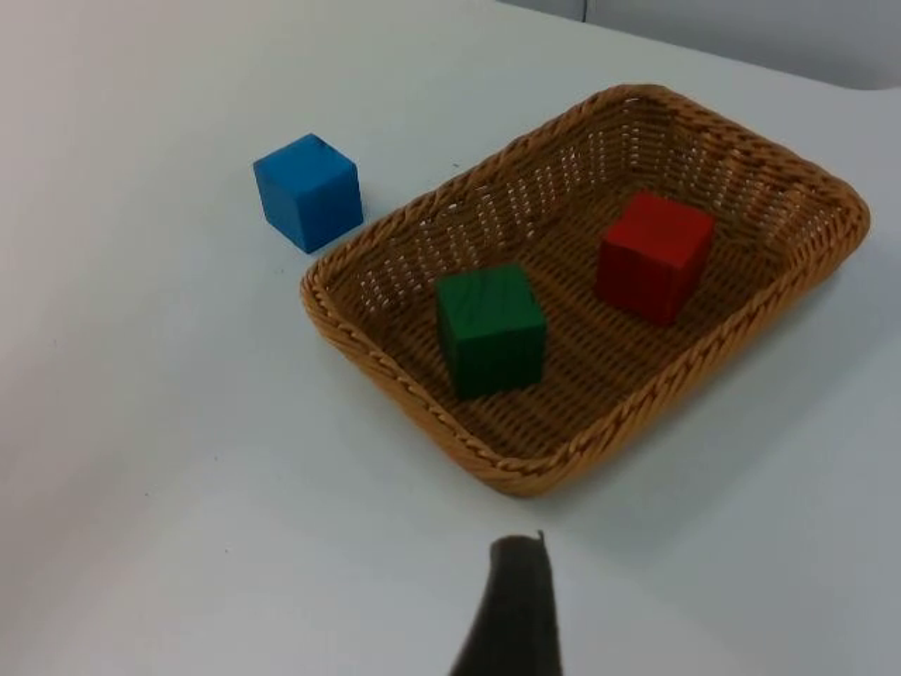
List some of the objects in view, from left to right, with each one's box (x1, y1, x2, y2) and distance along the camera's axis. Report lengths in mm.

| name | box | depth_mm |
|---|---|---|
| blue cube | [253, 134, 363, 252] | 545 |
| brown wicker basket | [301, 86, 869, 496] | 563 |
| green cube | [436, 265, 548, 400] | 445 |
| red cube | [596, 192, 714, 325] | 478 |

